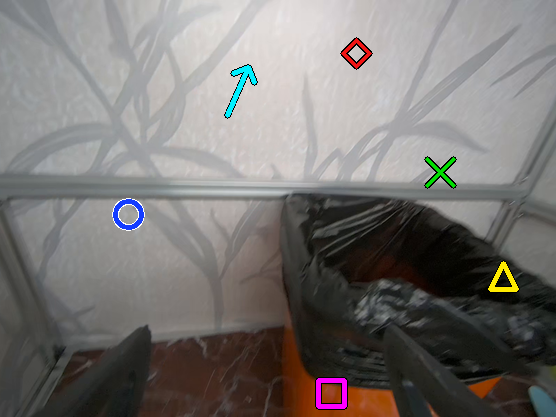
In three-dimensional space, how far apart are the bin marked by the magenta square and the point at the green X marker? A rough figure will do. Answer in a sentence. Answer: The distance separating the bin marked by the magenta square and the point at the green X marker is roughly 22 inches.
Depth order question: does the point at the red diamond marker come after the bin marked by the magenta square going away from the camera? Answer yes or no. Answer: yes
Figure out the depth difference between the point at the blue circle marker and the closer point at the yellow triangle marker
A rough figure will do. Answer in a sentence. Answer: Relative to the camera, the point at the blue circle marker is deeper than the point at the yellow triangle marker by 6 inches.
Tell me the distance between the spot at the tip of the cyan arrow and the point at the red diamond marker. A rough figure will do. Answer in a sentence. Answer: The actual distance between the spot at the tip of the cyan arrow and the point at the red diamond marker is close to 8 inches.
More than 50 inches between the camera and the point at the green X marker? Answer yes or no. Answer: no
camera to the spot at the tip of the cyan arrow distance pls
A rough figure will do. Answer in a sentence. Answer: The camera sees the spot at the tip of the cyan arrow at a depth of 17 inches.
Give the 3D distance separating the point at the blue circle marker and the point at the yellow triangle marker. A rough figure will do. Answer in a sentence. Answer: The Euclidean distance from the point at the blue circle marker to the point at the yellow triangle marker measures 25 inches.
